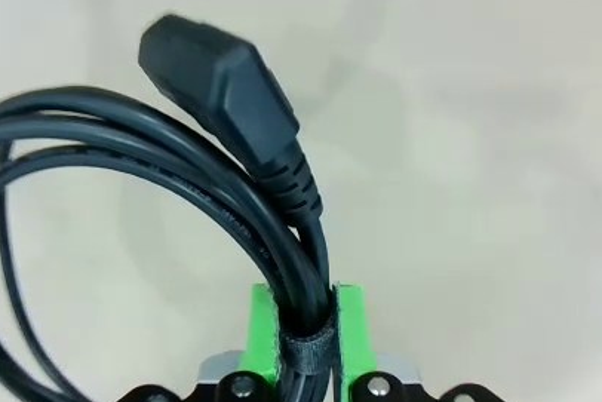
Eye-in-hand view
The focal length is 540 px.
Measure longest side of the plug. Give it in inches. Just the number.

2.0

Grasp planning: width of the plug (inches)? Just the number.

0.6

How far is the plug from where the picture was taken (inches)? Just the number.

3.9

